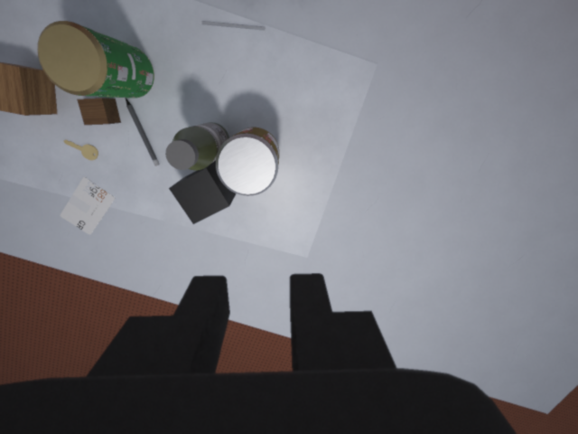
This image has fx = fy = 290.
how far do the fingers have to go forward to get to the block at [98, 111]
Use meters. ~0.319 meters
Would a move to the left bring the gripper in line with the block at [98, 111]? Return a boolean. true
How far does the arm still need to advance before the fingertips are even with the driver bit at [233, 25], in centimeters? ~34.7 centimeters
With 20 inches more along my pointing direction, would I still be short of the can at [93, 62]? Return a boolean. false
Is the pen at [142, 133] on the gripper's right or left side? left
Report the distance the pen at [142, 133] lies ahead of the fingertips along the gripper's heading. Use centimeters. ~34.5 centimeters
